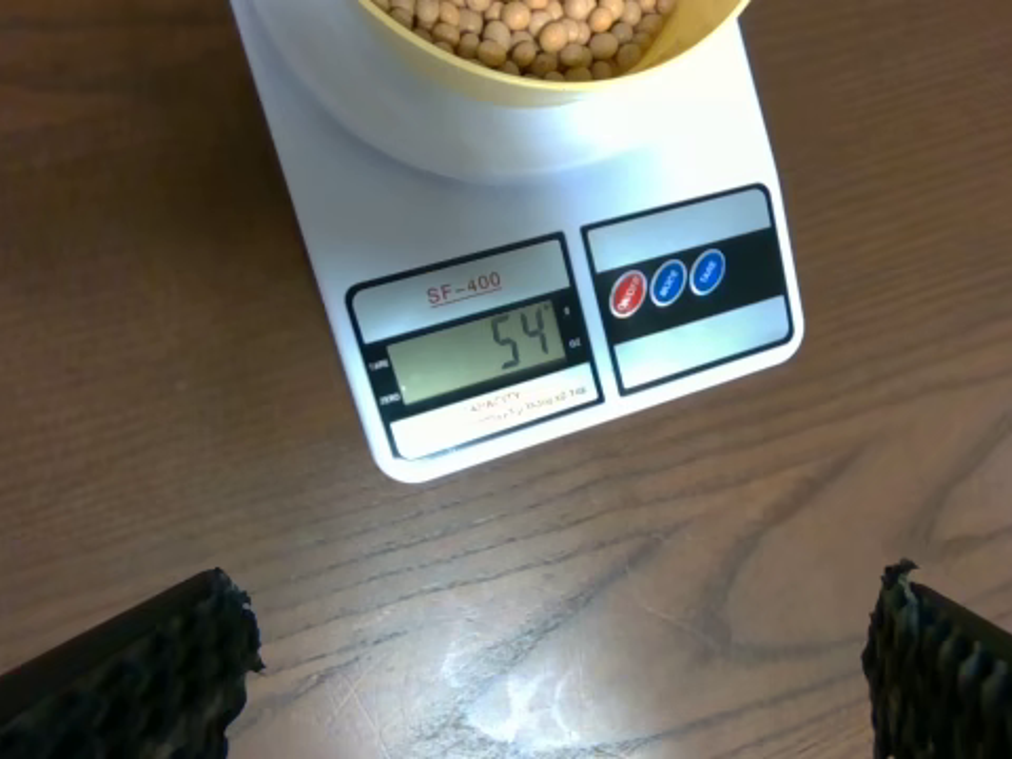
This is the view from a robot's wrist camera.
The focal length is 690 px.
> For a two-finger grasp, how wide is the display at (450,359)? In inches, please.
I'd estimate 0.7 inches.
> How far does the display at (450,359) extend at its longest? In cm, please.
About 5.1 centimetres.
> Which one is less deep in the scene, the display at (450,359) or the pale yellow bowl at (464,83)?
The pale yellow bowl is nearer.
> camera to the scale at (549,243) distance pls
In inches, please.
Roughly 8.2 inches from the viewpoint.
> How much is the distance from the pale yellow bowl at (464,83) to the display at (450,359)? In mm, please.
It comes to 81 millimetres.
